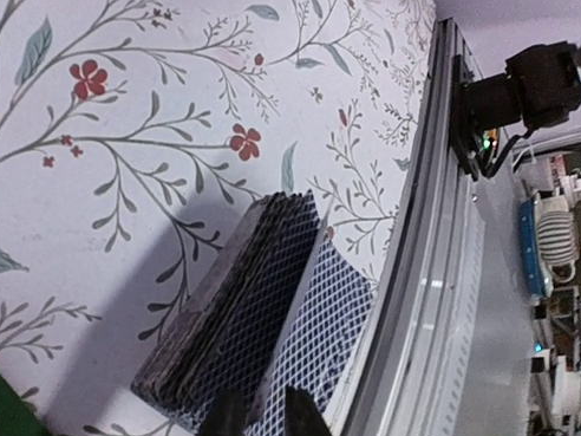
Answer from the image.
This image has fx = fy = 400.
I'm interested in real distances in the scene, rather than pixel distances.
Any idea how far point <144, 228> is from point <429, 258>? 23.4 cm
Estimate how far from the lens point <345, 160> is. 23.1 cm
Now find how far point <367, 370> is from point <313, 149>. 14.0 cm
